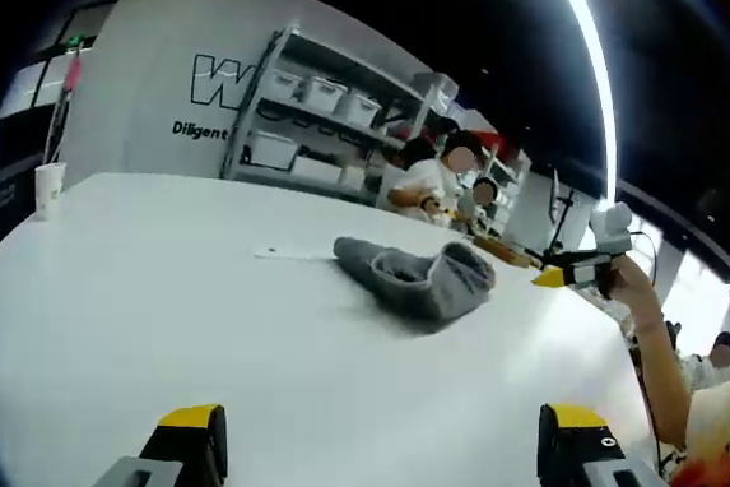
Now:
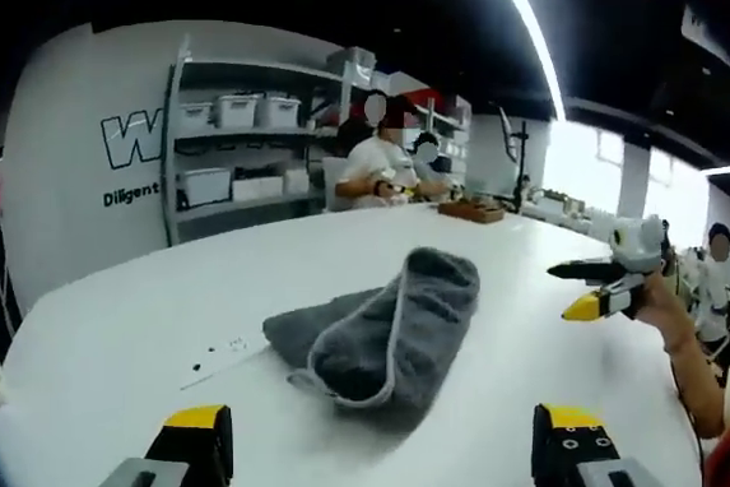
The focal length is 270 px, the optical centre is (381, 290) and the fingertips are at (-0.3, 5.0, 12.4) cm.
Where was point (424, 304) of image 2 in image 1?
[455, 269]
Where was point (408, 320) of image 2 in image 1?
[443, 268]
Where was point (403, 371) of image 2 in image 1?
[435, 287]
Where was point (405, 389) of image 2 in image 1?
[435, 298]
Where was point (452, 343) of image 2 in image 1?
[468, 303]
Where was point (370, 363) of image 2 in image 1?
[415, 274]
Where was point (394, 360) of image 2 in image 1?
[433, 276]
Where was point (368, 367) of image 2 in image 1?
[414, 274]
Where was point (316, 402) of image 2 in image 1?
[361, 294]
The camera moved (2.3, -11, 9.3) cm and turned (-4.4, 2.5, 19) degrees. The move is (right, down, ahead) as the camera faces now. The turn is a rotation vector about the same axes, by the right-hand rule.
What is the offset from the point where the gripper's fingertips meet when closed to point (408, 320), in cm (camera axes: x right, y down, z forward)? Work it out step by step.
In image 1: (443, 268)
Lens distortion: small
Corrected for the turn = (443, 268) rotated by (4.4, -2.5, -19) degrees = (418, 230)
Parallax in y = 230 − 320 = -90 px
Pixels from centre = 230 − 290 = -60 px
Depth = (focal length × move down − pixels from centre × move ahead) / parallax = (270 × (-11) − (-60) × 9.3) / (-90) = (-2970 − (-558)) / (-90) = -2412 / (-90) = 26.8 cm
Right of the camera = (x − centre x) × depth / focal length = (408 − 381) × 26.8 / 270 = 2.7 cm
Down from the camera = (y − centre y) × depth / focal length = (320 − 290) × 26.8 / 270 = 3.0 cm
Offset = (right, down, depth) − fingertips = (2.7, 3.0, 26.8) − (-0.3, 5.0, 12.4) = (3.0, -2.0, 14.4) cm
If I closed now, would that point be between the fingertips? no
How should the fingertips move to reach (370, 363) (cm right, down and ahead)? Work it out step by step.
In image 1: (415, 274)
Lens distortion: small
Corrected for the turn = (415, 274) rotated by (4.4, -2.5, -19) degrees = (393, 245)
Parallax in y = 245 − 363 = -118 px
Pixels from centre = 245 − 290 = -45 px
Depth = (focal length × move down − pixels from centre × move ahead) / parallax = (270 × (-11) − (-45) × 9.3) / (-118) = (-2970 − (-418.5)) / (-118) = -2551.5 / (-118) = 21.6 cm
Right of the camera ≈ -0.9 cm
Down from the camera ≈ 6.1 cm
Offset = (right, down, depth) − fingertips = (-0.9, 6.1, 21.6) − (-0.3, 5.0, 12.4) = (-0.6, 1.1, 9.2) cm
If I closed now, would that point be between the fingertips? no
